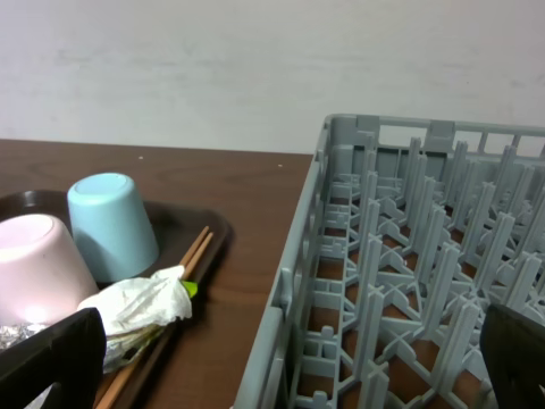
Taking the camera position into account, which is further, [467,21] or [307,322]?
[467,21]

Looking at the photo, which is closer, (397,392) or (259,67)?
(397,392)

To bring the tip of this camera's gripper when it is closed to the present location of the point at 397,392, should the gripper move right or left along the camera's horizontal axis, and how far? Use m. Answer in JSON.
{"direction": "right", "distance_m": 0.081}

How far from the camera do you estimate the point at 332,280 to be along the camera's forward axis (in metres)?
0.329

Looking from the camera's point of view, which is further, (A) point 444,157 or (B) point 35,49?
(B) point 35,49

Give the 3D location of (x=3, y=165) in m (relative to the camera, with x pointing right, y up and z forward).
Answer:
(-0.414, 0.061, 0.590)

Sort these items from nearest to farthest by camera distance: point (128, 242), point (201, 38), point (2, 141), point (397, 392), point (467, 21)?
1. point (397, 392)
2. point (128, 242)
3. point (467, 21)
4. point (201, 38)
5. point (2, 141)

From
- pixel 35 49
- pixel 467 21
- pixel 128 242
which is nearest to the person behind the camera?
pixel 128 242

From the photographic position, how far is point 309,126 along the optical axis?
58.8 centimetres

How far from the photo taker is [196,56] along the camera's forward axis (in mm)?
565

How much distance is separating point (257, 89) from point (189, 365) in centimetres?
42.1

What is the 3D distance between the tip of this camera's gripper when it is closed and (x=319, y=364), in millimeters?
180

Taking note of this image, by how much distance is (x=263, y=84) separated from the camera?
0.568 m

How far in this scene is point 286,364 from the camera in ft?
0.723

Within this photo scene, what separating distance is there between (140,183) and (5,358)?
48.2 cm

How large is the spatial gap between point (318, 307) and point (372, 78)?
0.370 m

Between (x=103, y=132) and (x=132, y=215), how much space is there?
0.383 metres

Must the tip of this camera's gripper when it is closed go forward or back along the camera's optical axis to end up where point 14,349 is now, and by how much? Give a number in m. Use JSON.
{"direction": "back", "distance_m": 0.021}

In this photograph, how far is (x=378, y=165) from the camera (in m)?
0.481

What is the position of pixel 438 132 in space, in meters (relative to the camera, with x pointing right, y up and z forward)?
(0.200, 0.087, 0.430)

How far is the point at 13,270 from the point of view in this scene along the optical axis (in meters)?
0.266

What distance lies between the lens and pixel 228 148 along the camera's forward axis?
62.9 cm

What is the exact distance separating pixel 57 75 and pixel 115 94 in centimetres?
9.8

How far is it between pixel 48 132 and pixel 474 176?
0.687 metres

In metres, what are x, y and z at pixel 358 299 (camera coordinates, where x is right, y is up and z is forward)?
(0.071, -0.079, 0.302)

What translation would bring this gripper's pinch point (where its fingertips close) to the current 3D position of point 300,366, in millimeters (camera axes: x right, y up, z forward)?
(14, -78, 160)

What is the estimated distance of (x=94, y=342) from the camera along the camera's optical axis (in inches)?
3.61
